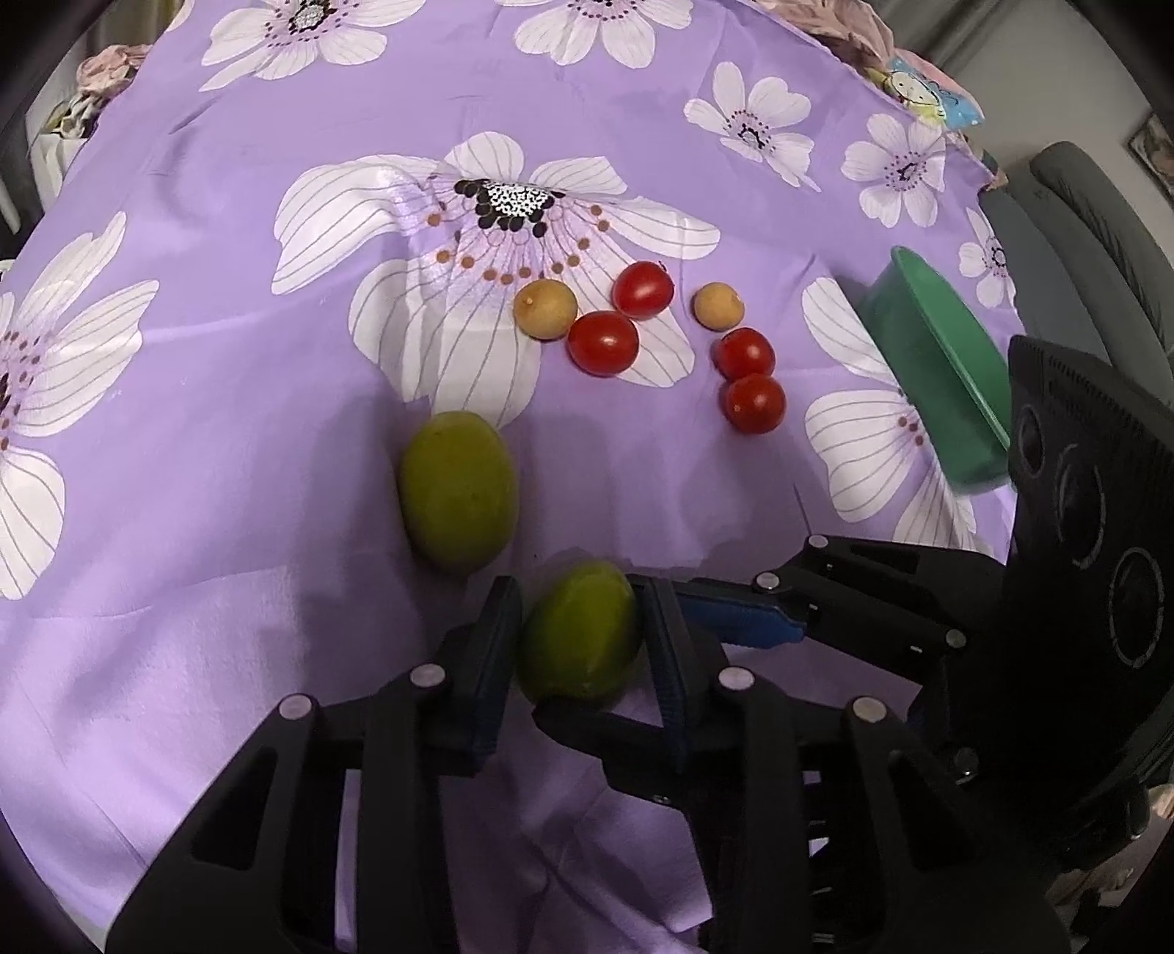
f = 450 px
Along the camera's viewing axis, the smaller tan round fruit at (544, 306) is 16.7 centimetres out.
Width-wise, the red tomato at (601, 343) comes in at 2.8 centimetres.
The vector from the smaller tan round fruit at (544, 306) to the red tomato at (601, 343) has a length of 2.7 centimetres.
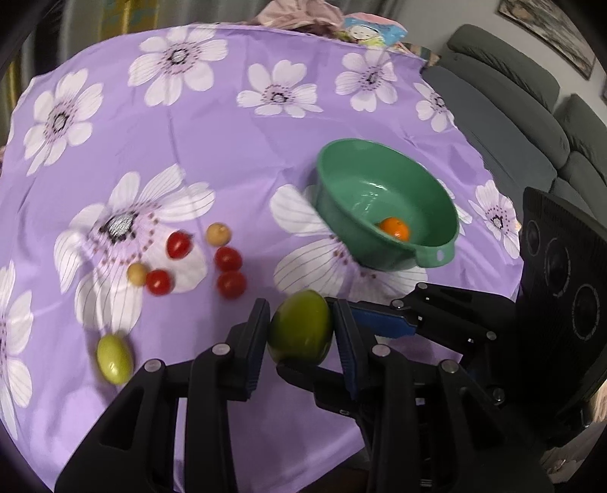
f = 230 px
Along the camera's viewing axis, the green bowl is 36.3 centimetres out.
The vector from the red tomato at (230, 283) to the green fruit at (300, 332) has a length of 12.4 centimetres.
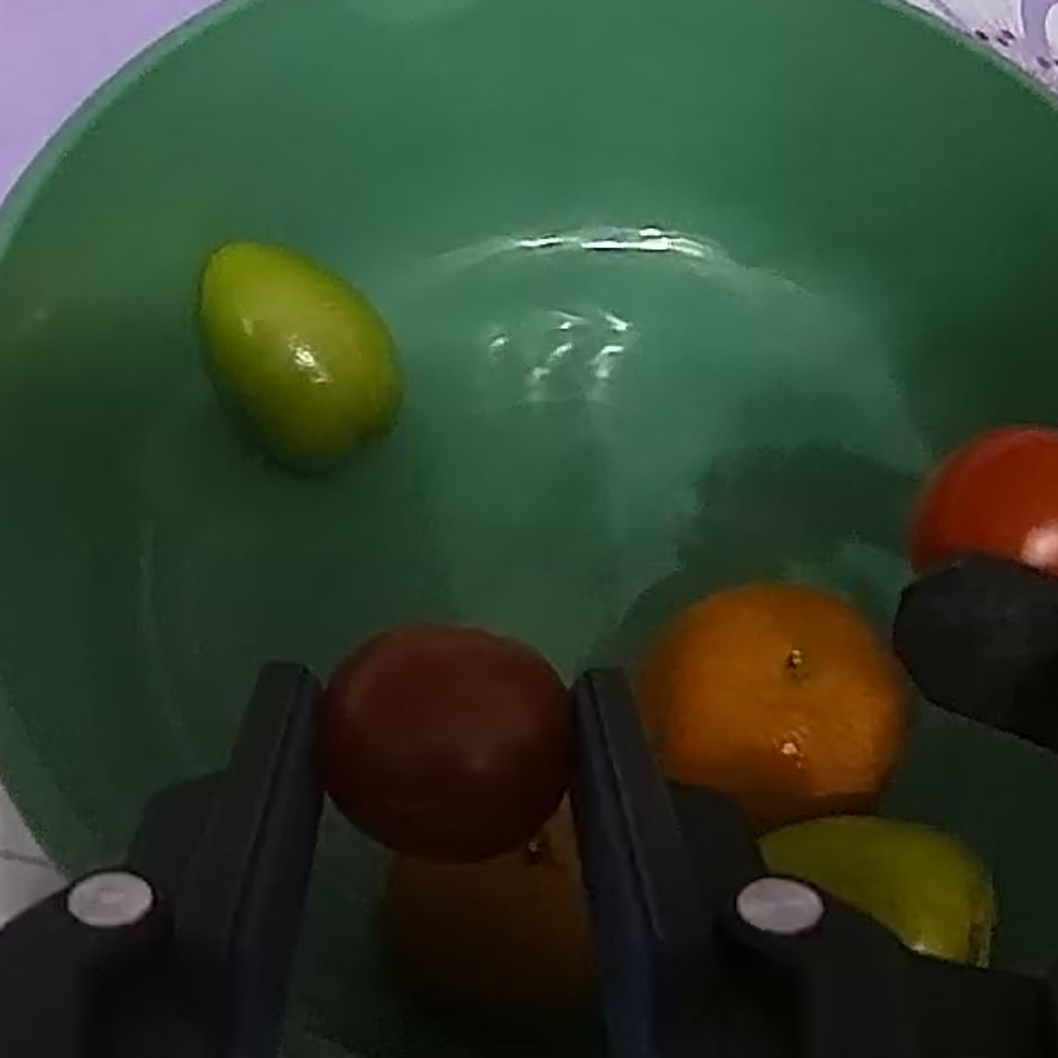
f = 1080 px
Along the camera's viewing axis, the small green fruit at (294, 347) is 19.1 centimetres out.
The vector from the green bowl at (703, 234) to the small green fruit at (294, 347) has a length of 9.7 centimetres.
